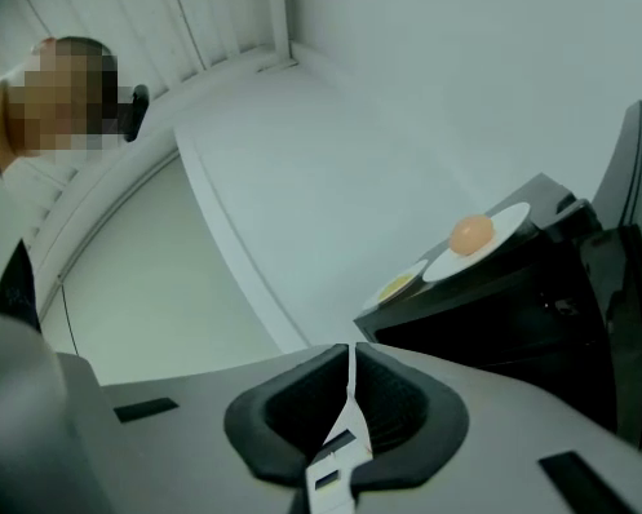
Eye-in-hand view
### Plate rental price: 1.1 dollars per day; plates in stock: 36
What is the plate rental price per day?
The plate rental price is 1.1 dollars per day.

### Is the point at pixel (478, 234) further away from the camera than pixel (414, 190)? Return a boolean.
false

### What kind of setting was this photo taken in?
It was taken indoors, in a room with pale walls and a white ceiling.

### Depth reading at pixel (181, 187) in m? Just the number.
1.134

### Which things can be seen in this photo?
The photo shows a black gripper, a grey surface, a round orange object on a white plate, another white dish with something yellow on it, a black box-like unit, and a person with a blurred face.

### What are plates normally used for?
Plates are normally used for holding and serving food.

